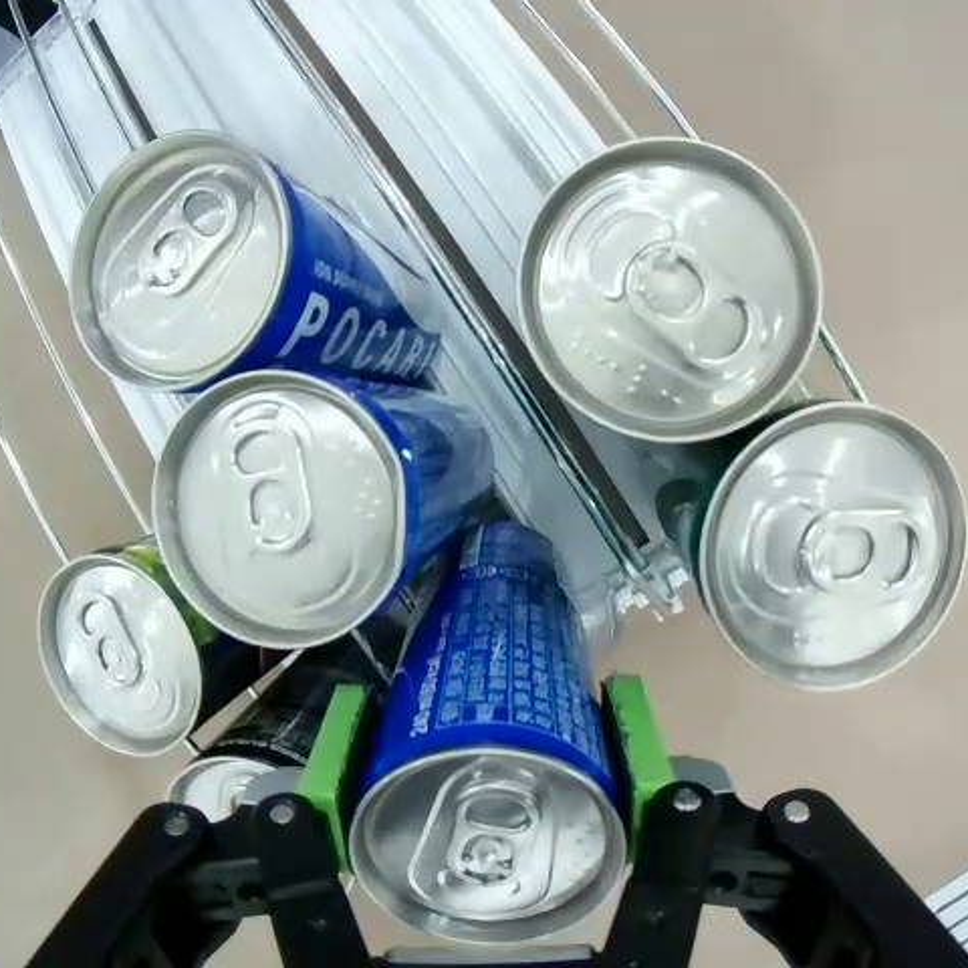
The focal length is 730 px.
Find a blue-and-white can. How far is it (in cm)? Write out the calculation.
Location: (307, 493)
Edges: (300, 646), (336, 380)
Apparent span = sqrt((336 - 300)^2 + (646 - 380)^2) = 268 px
Physical span: about 5.0 cm
Distance = focal length * physical span / apparent span = 730 * 5.0 / 268 = 13.6 cm
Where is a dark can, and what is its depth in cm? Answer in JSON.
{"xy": [140, 670], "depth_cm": 15.8}
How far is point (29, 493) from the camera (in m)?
0.296
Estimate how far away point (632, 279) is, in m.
0.117
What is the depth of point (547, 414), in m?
0.256
